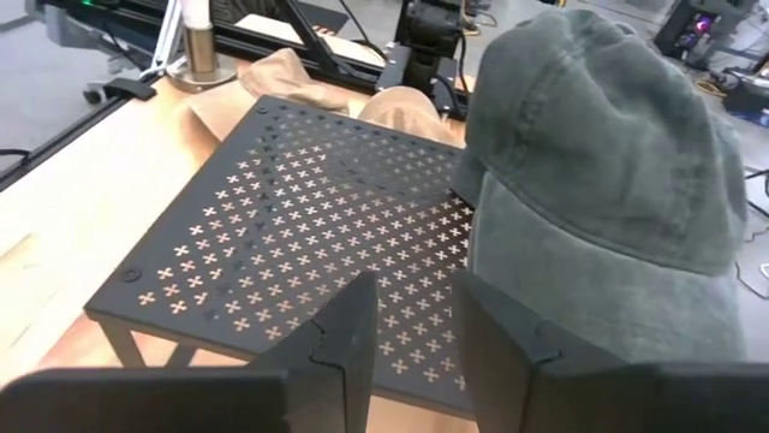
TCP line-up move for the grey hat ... right by 0.095 meters, up by 0.010 meters
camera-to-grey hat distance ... 0.188 meters
